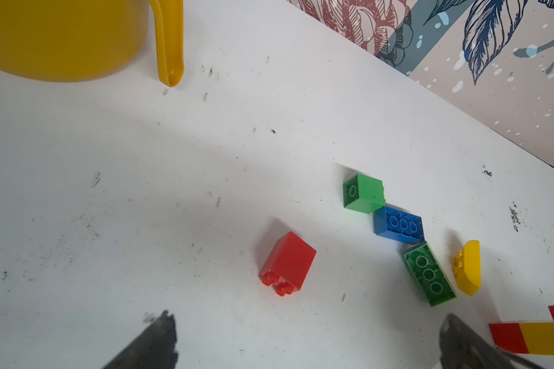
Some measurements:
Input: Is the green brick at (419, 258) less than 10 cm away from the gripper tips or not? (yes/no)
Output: No.
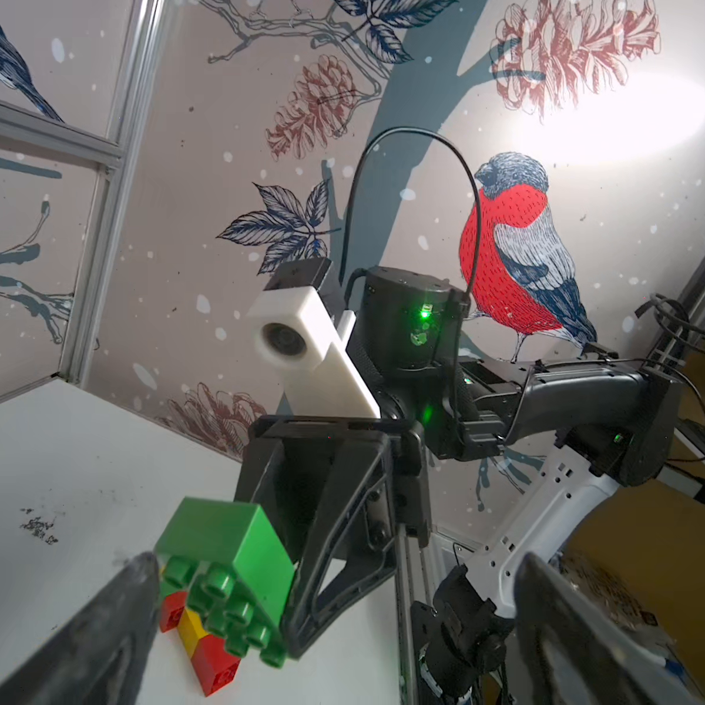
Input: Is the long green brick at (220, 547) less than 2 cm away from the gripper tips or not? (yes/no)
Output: No.
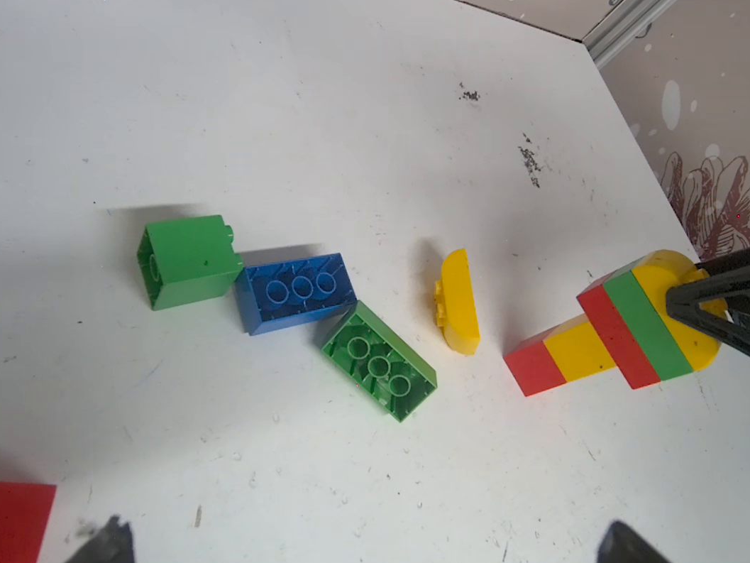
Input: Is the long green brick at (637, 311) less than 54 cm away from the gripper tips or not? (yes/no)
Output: Yes.
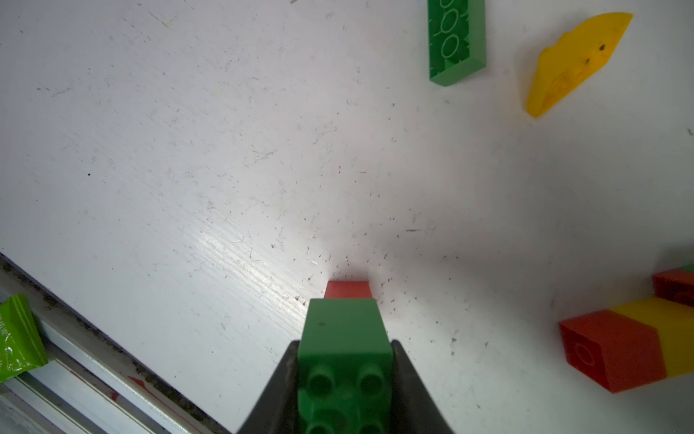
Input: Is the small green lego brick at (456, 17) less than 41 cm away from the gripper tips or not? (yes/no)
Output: Yes.
